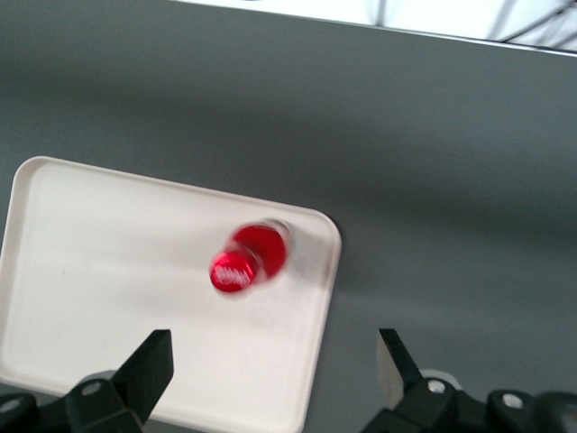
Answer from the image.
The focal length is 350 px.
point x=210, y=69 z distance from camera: 39.3 centimetres
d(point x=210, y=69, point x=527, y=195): 38.4 centimetres
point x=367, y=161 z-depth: 38.9 centimetres
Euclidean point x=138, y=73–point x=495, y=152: 41.4 centimetres
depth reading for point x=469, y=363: 39.2 centimetres
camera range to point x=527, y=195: 38.4 centimetres
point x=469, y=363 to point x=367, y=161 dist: 25.9 centimetres
